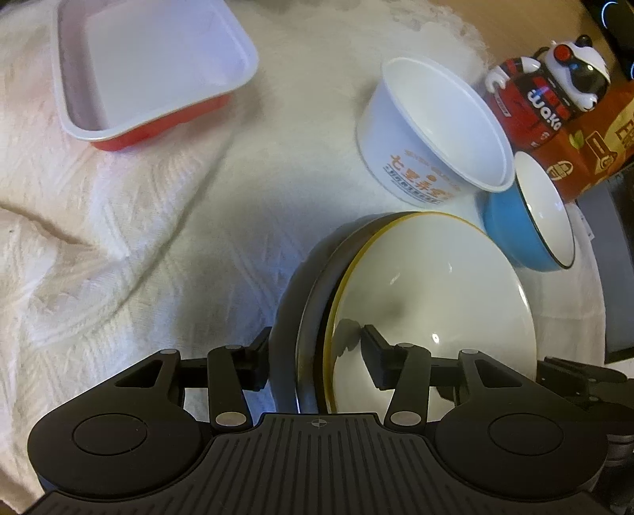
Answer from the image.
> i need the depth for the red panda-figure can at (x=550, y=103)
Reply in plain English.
The image puts the red panda-figure can at (x=550, y=103) at a depth of 0.239 m.
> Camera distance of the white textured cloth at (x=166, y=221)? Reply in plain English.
In camera coordinates, the white textured cloth at (x=166, y=221) has a depth of 0.155 m.
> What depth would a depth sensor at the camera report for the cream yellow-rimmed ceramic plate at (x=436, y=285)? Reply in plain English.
The depth of the cream yellow-rimmed ceramic plate at (x=436, y=285) is 0.190 m.
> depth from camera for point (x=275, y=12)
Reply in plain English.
From where the picture was taken, point (x=275, y=12) is about 0.206 m away.
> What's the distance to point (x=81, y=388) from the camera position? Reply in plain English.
The z-distance from the camera to point (x=81, y=388) is 0.113 m.
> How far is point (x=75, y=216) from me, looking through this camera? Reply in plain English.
By my estimate, point (x=75, y=216) is 0.133 m from the camera.
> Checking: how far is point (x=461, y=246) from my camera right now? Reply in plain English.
Point (x=461, y=246) has a depth from the camera of 0.172 m.
